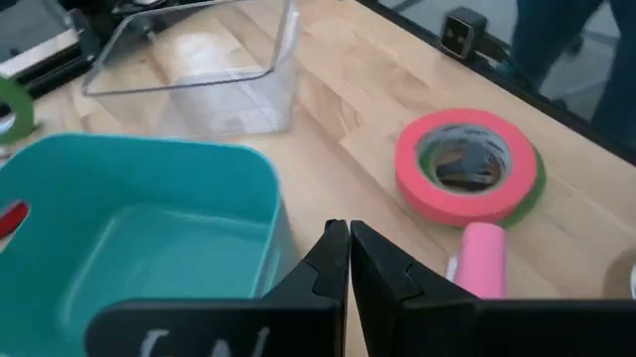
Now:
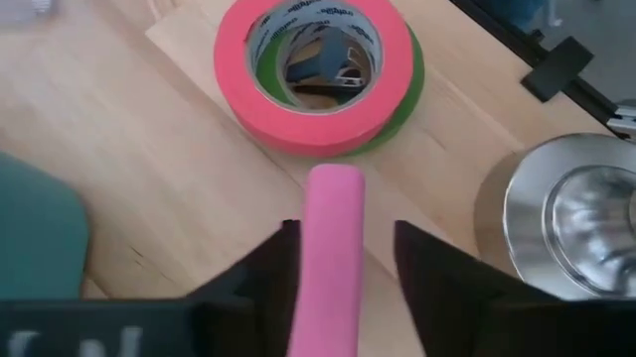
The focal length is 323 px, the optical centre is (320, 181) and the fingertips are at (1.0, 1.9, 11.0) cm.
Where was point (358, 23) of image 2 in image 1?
[492, 140]
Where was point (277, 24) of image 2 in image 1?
[433, 138]
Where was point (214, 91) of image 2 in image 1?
[382, 179]
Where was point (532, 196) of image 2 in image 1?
out of view
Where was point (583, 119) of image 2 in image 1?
out of view
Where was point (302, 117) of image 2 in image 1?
[453, 197]
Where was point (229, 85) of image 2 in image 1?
[403, 172]
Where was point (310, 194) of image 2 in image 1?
[466, 241]
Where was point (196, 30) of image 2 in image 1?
[370, 141]
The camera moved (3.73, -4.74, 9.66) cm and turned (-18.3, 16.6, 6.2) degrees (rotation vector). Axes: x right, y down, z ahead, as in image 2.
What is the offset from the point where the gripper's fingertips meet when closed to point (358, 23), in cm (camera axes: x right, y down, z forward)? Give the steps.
Same point in image 1: (492, 140)
Lens distortion: small
Without the rotation = (492, 140) rotated by (18.3, -16.6, -6.2) degrees = (385, 23)
Parallax in x = 385 - 358 = 27 px
Pixels from centre = 385 - 320 = 65 px
Depth = (focal length · move right - pixels from centre · move ahead) / parallax = (323 · 3.73 - 65 · 9.66) / 27 = (1204.79 - 627.9) / 27 = 576.89 / 27 = 21.4 cm
Right of the camera = (x - centre x) · depth / focal length = (358 - 320) · 21.4 / 323 = 2.5 cm
Down from the camera = (y - centre y) · depth / focal length = (23 - 181) · 21.4 / 323 = -10.5 cm
From the fingertips = (right, down, depth) - fingertips = (2.5, -10.5, 21.4) - (1.0, 1.9, 11.0) = (1.5, -12.4, 10.4) cm
Is that point where the fingertips would close? no
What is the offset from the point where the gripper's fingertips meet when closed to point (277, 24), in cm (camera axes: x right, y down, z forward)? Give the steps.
Same point in image 1: (433, 138)
Lens distortion: small
Without the rotation = (433, 138) rotated by (18.3, -16.6, -6.2) degrees = (330, 22)
Parallax in x = 330 - 277 = 53 px
Pixels from centre = 330 - 320 = 10 px
Depth = (focal length · move right - pixels from centre · move ahead) / parallax = (323 · 3.73 - 10 · 9.66) / 53 = (1204.79 - 96.6) / 53 = 1108.19 / 53 = 20.9 cm
Right of the camera = (x - centre x) · depth / focal length = (277 - 320) · 20.9 / 323 = -2.8 cm
Down from the camera = (y - centre y) · depth / focal length = (24 - 181) · 20.9 / 323 = -10.2 cm
From the fingertips = (right, down, depth) - fingertips = (-2.8, -10.2, 20.9) - (1.0, 1.9, 11.0) = (-3.8, -12.1, 9.9) cm
Is that point where the fingertips would close? no
